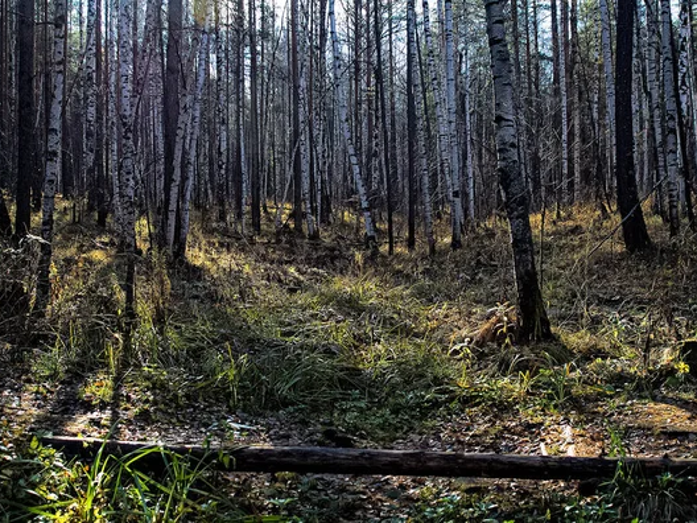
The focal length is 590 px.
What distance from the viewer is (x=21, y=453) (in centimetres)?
311

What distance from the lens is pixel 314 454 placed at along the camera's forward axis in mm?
3309

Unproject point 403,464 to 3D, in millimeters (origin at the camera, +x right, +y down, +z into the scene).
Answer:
(306, 1136, 3298)

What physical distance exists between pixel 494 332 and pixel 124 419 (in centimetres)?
387

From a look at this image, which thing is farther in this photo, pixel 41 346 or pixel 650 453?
pixel 41 346

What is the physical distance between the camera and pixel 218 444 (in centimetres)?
384

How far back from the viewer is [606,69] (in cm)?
1394

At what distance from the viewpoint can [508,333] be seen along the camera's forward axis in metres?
6.22

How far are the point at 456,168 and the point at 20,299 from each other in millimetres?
10193

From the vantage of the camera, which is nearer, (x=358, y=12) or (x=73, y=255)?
(x=73, y=255)

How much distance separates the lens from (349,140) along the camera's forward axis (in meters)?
14.4

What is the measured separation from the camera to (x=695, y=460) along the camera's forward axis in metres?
3.23

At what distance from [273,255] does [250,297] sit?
530 centimetres

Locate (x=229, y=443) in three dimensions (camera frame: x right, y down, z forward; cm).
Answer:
(-76, 115, 370)

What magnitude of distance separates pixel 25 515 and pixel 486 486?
98.4 inches

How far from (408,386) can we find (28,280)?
3.78 m

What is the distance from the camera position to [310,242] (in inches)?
630

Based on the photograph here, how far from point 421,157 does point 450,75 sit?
6.80 ft

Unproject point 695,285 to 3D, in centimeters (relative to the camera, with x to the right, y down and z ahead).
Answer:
(448, 32, 770)

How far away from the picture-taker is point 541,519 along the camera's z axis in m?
3.15

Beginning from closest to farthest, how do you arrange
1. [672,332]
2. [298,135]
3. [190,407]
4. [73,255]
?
[190,407]
[672,332]
[73,255]
[298,135]

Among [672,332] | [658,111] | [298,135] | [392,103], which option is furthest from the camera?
[392,103]

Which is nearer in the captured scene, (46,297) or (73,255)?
(46,297)
